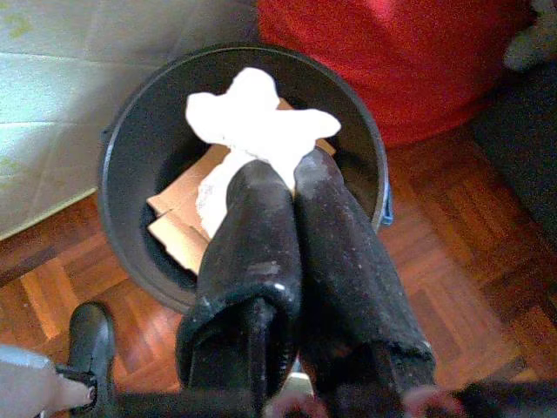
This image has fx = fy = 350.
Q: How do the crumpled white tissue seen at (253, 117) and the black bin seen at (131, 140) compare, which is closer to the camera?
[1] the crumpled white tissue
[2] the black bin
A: 1
